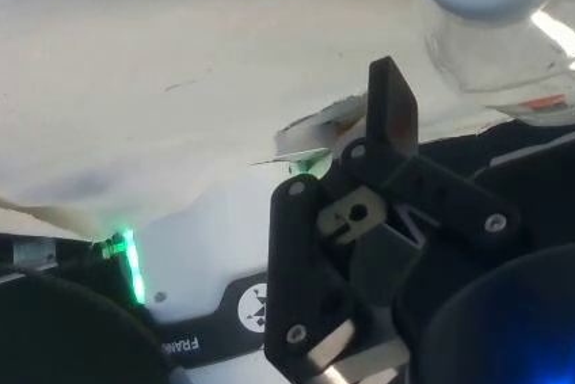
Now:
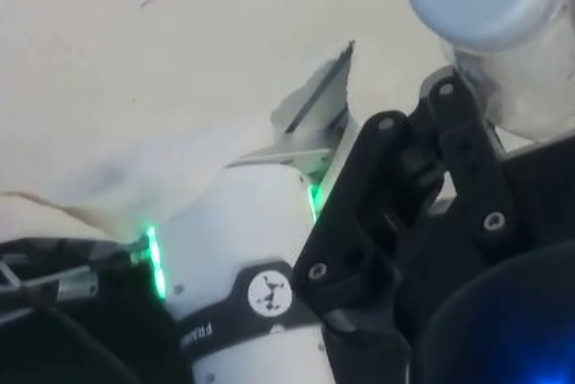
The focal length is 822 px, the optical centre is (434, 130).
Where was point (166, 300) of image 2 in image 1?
[145, 306]
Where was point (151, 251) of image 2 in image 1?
[127, 252]
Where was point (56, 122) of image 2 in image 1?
[36, 159]
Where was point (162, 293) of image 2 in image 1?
[140, 299]
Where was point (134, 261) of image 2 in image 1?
[106, 255]
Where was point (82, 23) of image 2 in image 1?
[90, 105]
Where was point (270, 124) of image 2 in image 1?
[273, 141]
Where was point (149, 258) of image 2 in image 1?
[124, 255]
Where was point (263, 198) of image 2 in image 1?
[254, 201]
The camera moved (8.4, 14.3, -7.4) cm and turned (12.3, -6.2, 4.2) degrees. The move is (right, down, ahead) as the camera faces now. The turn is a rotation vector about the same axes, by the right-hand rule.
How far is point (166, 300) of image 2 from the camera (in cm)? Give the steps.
Same point in image 1: (145, 306)
Lens distortion: small
With the camera's turn undone = (145, 306) rotated by (-12.3, 6.2, -4.2) degrees = (245, 513)
Shift in y = 513 - 300 = 213 px
Pixels from centre = 513 - 130 = 383 px
Depth = (focal length * move down - pixels from centre * move ahead) / shift = (822 * 14.3 - 383 * (-7.4)) / 213 = (11754.6 - (-2834.2)) / 213 = 14588.8 / 213 = 68.5 cm
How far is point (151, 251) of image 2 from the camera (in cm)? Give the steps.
Same point in image 1: (127, 252)
Lens distortion: small
With the camera's turn undone = (127, 252) rotated by (-12.3, 6.2, -4.2) degrees = (227, 454)
Shift in y = 454 - 251 = 203 px
Pixels from centre = 454 - 130 = 324 px
Depth = (focal length * move down - pixels from centre * move ahead) / shift = (822 * 14.3 - 324 * (-7.4)) / 203 = (11754.6 - (-2397.6)) / 203 = 14152.2 / 203 = 69.7 cm
